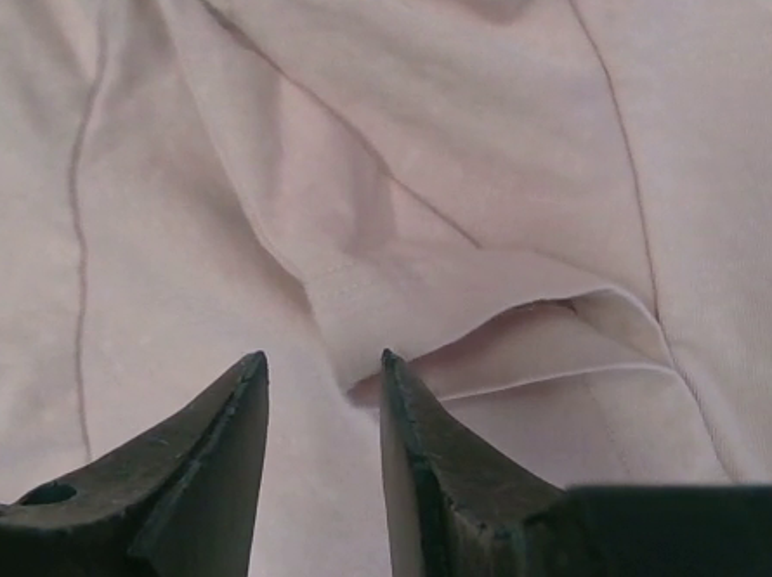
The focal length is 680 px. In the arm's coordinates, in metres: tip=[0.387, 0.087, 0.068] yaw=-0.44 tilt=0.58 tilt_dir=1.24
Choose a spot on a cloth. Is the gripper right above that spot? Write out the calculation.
Cloth: pixel (141, 163)
Spot straight below the gripper: (330, 336)
Offset right in the image ≈ -0.056 m
Offset up in the image ≈ 0.039 m
Image right, in the arm's axes = (cos(yaw), sin(yaw)) = (cos(-0.44), sin(-0.44)) = (0.905, -0.426)
Image up, in the arm's axes = (-sin(yaw), cos(yaw)) = (0.426, 0.905)
Move = offset right × image right + offset up × image up = -0.056 × (0.905, -0.426) + 0.039 × (0.426, 0.905) = (-0.034, 0.059) m
Target = tip + move = (0.387, 0.087) + (-0.034, 0.059) = (0.353, 0.146) m
Length of the move = √((-0.034)² + 0.059²) = 0.068 m
Lined up (within 0.02 m)? 0.068 ≥ 0.02, so no
